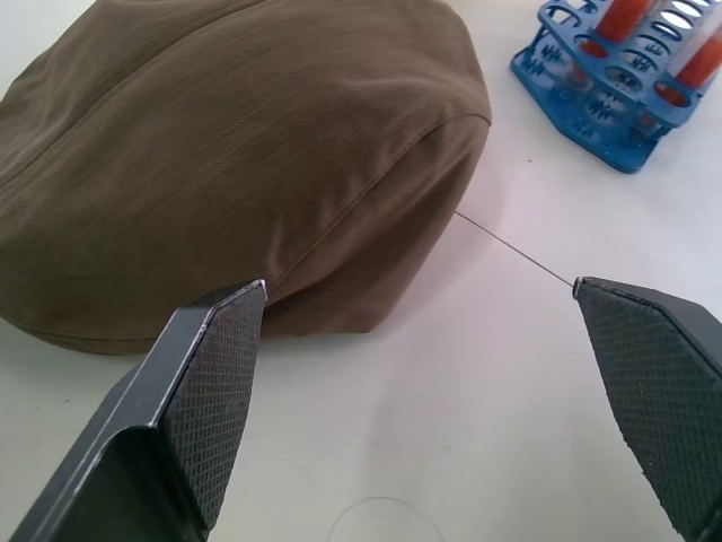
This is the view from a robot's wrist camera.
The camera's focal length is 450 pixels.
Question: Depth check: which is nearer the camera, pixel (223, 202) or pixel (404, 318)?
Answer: Pixel (223, 202) sits closer.

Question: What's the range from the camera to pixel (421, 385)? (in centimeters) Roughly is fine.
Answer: That's 20 cm.

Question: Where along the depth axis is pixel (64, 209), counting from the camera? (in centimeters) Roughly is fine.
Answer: Roughly 16 cm.

